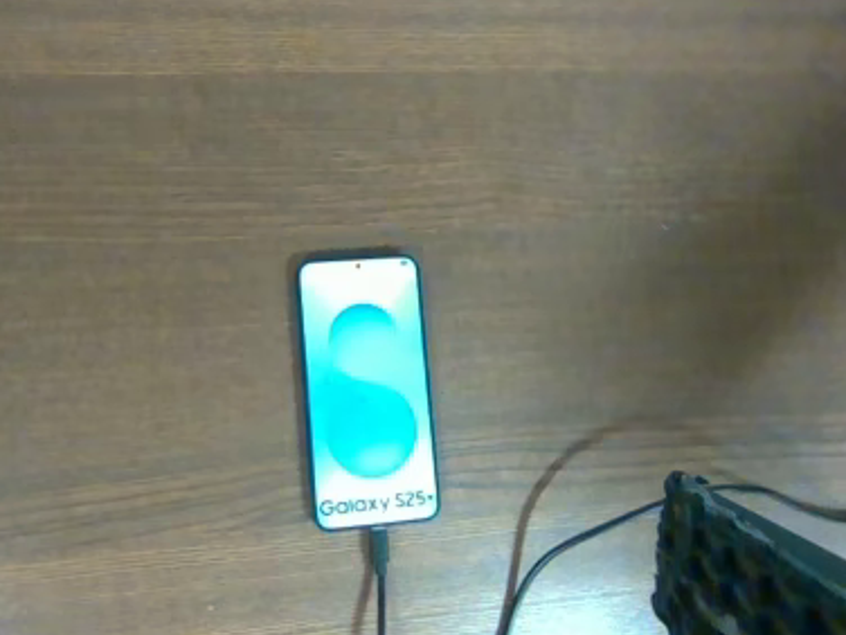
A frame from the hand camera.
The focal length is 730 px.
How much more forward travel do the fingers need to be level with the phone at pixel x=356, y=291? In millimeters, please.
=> 321 millimeters
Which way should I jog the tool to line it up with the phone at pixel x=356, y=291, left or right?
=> Right
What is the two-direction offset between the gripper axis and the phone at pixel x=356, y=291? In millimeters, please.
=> 24 millimeters to the right, 135 millimeters down
